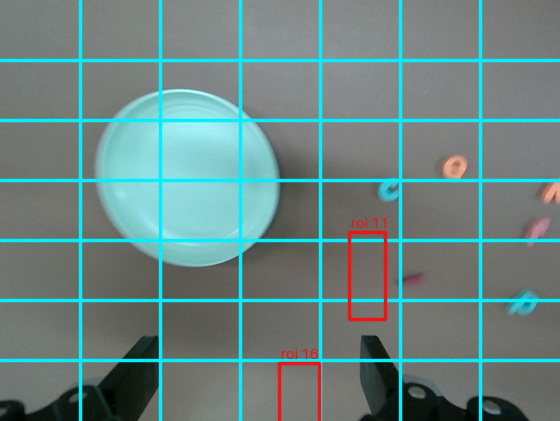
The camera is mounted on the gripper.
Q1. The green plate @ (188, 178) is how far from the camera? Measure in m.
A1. 0.388 meters

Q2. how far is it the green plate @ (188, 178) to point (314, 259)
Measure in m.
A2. 0.181 meters

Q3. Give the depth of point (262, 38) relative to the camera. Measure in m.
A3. 0.347 meters

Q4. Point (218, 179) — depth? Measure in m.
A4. 0.388 meters

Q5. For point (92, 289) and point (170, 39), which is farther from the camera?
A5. point (92, 289)

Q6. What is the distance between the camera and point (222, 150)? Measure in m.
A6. 0.378 meters

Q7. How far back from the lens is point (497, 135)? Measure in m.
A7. 0.372 meters

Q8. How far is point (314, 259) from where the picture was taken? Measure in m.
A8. 0.425 meters

